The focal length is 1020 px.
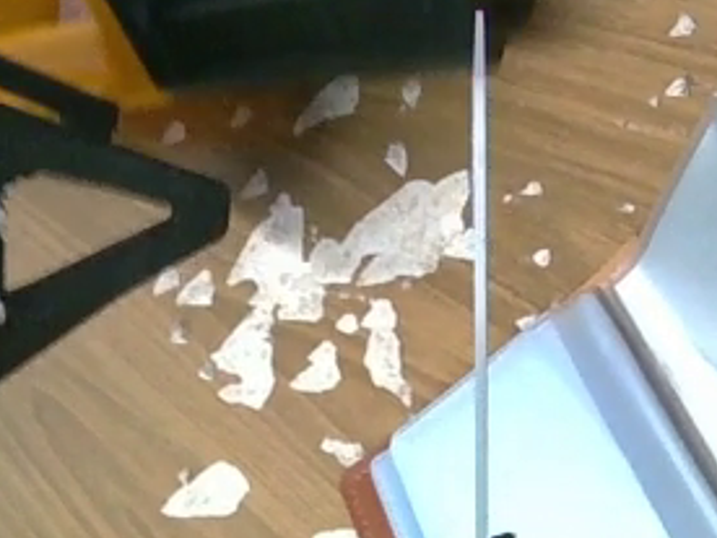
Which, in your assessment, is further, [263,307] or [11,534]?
[11,534]

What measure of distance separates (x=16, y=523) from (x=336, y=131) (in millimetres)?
183

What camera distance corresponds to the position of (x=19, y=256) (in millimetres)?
409

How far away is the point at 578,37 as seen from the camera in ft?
0.817

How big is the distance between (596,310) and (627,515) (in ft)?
0.149

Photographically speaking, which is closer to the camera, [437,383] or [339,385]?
[437,383]

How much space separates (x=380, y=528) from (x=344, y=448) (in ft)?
0.088

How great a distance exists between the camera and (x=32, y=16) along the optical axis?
39.7 centimetres

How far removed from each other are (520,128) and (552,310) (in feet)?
0.162

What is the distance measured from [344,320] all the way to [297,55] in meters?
0.073

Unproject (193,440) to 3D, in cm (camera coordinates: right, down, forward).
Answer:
(-4.9, 5.1, 31.4)

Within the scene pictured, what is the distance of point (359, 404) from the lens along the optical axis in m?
0.272

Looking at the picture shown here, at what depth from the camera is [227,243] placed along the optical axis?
32.4 centimetres

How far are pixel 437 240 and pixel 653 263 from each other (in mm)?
70

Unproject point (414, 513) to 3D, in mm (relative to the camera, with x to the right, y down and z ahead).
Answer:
(14, 58, 241)

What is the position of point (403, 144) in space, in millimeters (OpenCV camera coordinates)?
(13, -34, 281)

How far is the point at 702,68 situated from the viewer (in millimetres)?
223

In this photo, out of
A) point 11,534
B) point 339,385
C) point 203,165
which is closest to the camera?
point 339,385

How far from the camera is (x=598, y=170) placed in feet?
0.776

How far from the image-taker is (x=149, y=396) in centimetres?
33.4

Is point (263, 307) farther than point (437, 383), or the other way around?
point (263, 307)

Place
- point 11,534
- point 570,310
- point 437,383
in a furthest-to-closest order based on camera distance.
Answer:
point 11,534 → point 437,383 → point 570,310

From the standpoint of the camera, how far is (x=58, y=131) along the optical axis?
0.224 m
